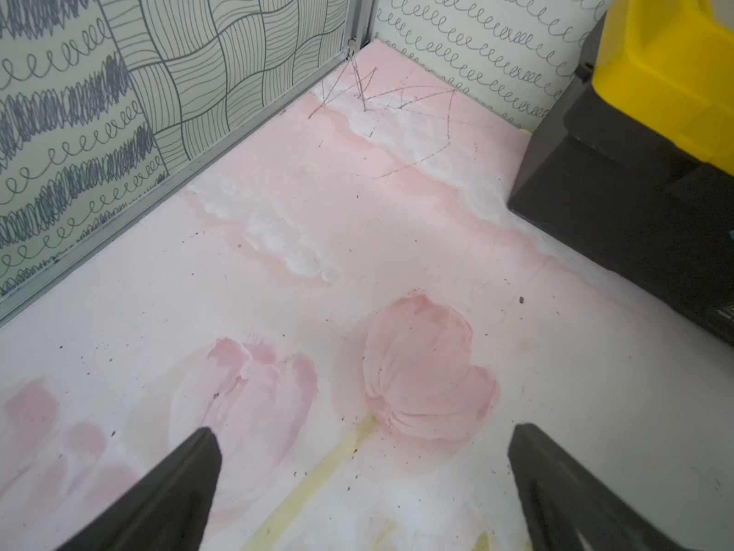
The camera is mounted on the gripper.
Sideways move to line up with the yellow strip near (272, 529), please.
5.5 cm to the left
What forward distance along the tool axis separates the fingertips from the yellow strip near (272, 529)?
~3.4 cm
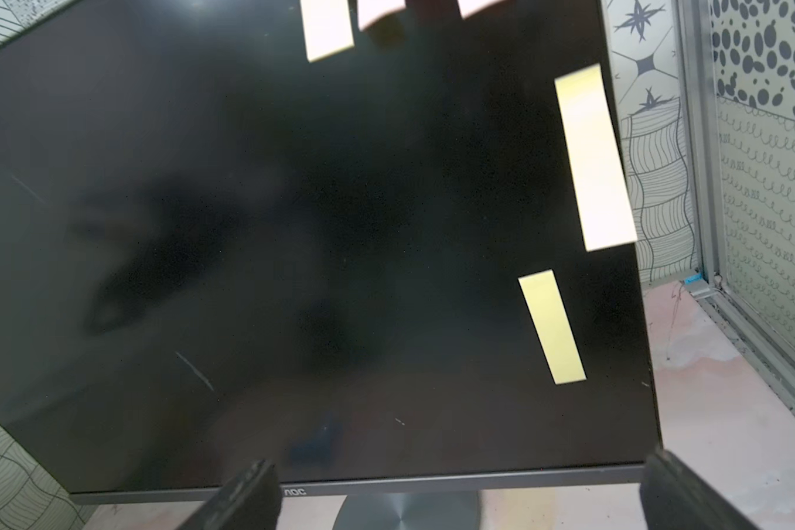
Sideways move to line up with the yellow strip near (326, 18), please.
5.1 cm to the left
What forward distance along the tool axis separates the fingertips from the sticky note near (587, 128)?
~11.3 cm
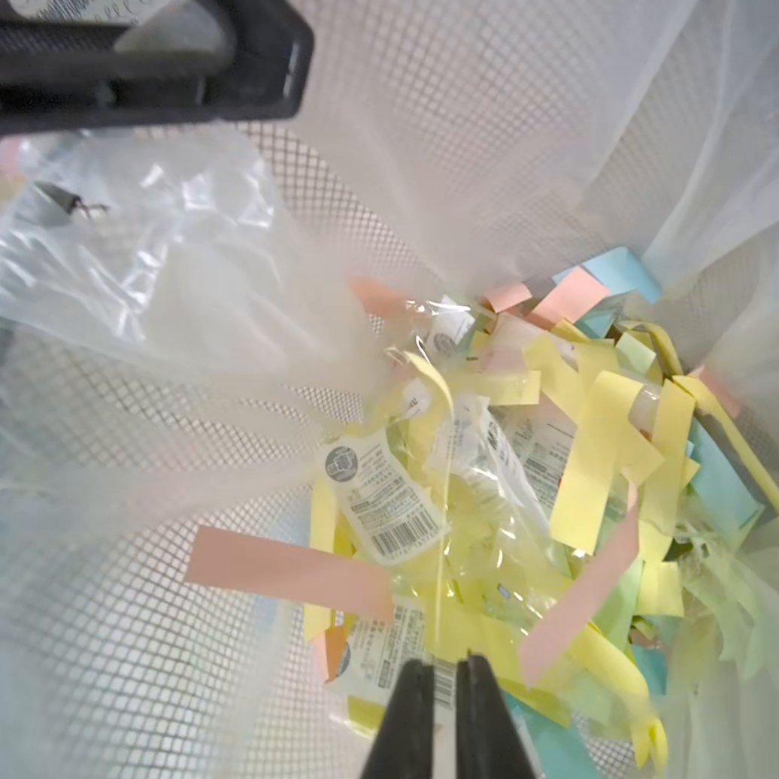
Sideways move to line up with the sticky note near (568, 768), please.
4.7 cm to the right
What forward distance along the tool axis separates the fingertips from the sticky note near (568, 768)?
~4.8 cm
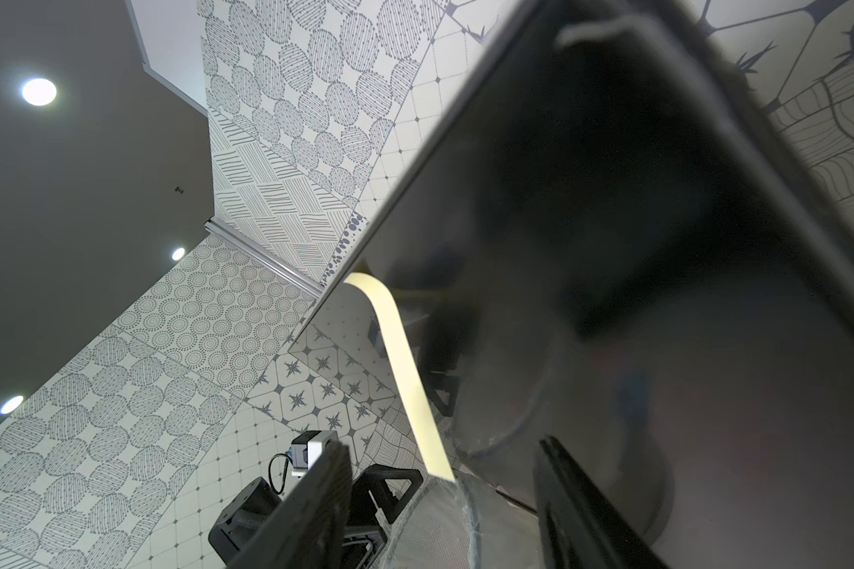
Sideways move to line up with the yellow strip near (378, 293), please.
2.2 cm to the left
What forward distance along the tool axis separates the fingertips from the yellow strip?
~3.9 cm
